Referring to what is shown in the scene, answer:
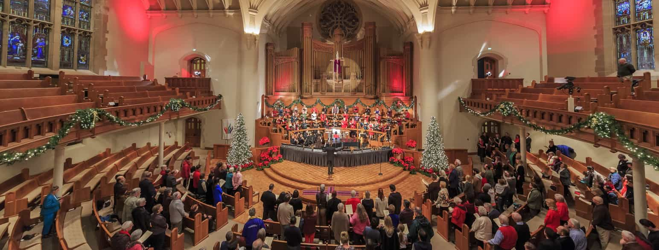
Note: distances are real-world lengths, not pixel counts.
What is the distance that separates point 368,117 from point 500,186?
8855mm

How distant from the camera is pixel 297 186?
10070mm

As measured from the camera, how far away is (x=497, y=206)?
710 cm

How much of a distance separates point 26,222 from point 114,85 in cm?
601

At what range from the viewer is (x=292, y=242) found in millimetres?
4734

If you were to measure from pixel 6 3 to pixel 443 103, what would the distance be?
1756cm

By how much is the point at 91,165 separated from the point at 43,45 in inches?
203

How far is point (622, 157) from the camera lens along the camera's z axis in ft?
23.7

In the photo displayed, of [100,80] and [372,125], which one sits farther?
[372,125]

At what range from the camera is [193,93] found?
581 inches

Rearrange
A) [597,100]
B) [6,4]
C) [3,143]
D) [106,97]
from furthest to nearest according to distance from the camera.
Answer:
[6,4], [106,97], [597,100], [3,143]

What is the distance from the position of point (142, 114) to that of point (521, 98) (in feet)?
42.3

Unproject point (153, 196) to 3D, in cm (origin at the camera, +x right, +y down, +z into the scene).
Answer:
(-413, 167, 652)

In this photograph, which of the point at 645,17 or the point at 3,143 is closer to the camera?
the point at 3,143

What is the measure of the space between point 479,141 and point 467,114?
1.45 m

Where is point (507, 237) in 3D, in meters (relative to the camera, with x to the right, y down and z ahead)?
(2.88, 1.83, 4.49)

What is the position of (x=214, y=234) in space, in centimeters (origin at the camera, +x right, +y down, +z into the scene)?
(-268, 256, 647)

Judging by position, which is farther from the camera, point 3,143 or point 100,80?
point 100,80

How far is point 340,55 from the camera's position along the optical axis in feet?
55.5

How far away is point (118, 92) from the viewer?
9.46 metres

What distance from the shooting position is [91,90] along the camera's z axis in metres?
7.71

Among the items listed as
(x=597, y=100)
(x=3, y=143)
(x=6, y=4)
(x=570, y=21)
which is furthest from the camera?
(x=570, y=21)

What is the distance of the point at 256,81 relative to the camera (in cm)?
1520
